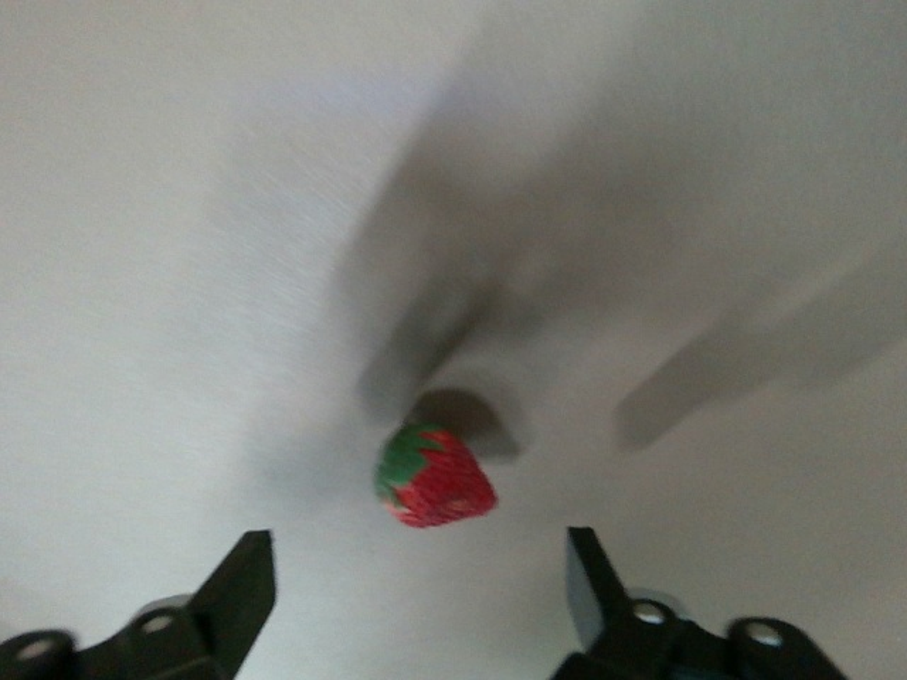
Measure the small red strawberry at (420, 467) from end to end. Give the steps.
Actual size ~ 3.4 cm
Endpoints: (396, 432), (455, 520)
Size in the image = sqrt((455 - 396)**2 + (520 - 432)**2) = 106 px
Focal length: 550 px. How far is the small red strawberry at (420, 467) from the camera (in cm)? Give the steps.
Depth = focal length * actual size / size in the image = 550 * 3.4 / 106 = 17.6 cm
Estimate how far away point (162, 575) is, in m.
0.266
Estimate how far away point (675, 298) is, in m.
0.154
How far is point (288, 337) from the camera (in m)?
0.180
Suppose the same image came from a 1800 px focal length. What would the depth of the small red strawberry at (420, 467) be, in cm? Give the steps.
Depth = focal length * actual size / size in the image = 1800 * 3.4 / 106 = 57.7 cm
